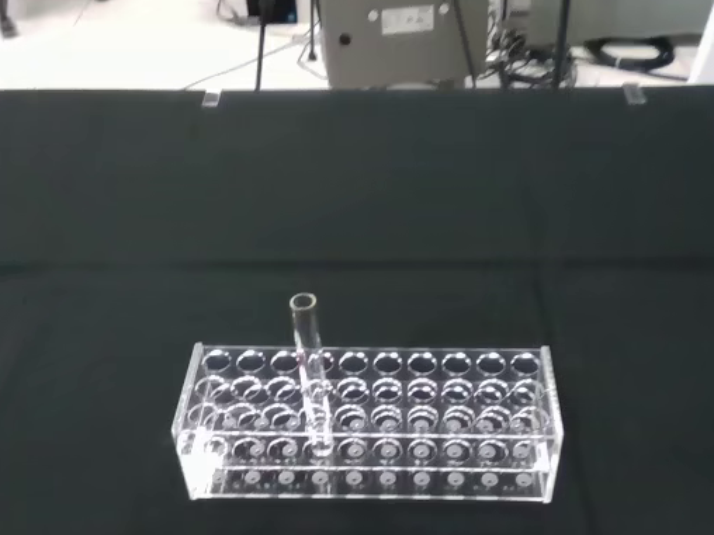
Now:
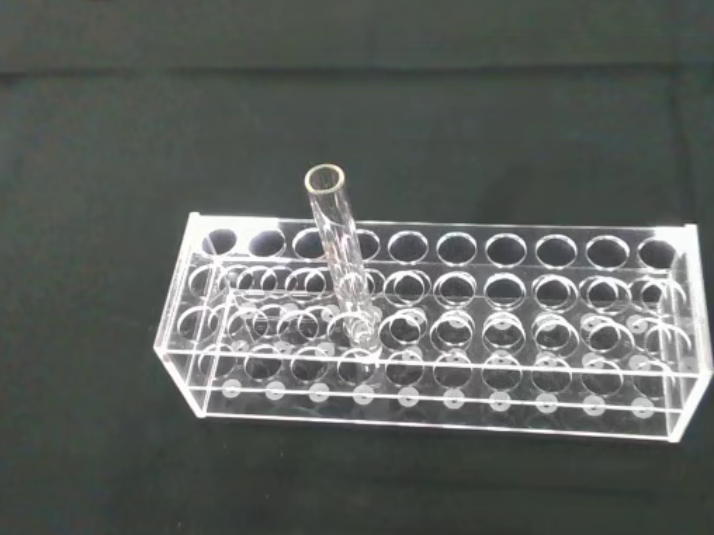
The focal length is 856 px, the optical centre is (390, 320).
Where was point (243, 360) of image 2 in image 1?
[233, 444]
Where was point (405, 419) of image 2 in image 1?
[352, 492]
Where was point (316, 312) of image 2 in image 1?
[287, 407]
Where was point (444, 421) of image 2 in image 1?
[381, 492]
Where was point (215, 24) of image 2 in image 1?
[202, 230]
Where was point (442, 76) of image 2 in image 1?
[373, 265]
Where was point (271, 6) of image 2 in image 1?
[245, 219]
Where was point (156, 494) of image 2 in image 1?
out of view
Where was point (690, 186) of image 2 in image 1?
[552, 336]
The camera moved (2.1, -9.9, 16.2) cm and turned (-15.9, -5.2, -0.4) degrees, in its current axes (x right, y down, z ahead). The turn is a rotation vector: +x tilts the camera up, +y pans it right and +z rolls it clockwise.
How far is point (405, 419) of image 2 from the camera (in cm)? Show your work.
Same point in image 1: (352, 492)
Lens distortion: small
With the camera's turn undone = (352, 492) rotated by (15.9, 5.2, 0.4) degrees = (430, 252)
Disparity in y = 252 - 419 = -167 px
Pixels from centre = 252 - 320 = -68 px
Depth = (focal length * move down - pixels from centre * move ahead) / disparity = (856 * (-9.9) - (-68) * 16.2) / (-167) = (-8474.4 - (-1101.6)) / (-167) = -7372.8 / (-167) = 44.1 cm
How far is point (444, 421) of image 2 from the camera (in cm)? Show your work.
Same point in image 1: (381, 492)
Lens distortion: small
With the camera's turn undone = (381, 492) rotated by (15.9, 5.2, 0.4) degrees = (458, 252)
Disparity in y = 252 - 421 = -169 px
Pixels from centre = 252 - 320 = -68 px
Depth = (focal length * move down - pixels from centre * move ahead) / disparity = (856 * (-9.9) - (-68) * 16.2) / (-169) = (-8474.4 - (-1101.6)) / (-169) = -7372.8 / (-169) = 43.6 cm
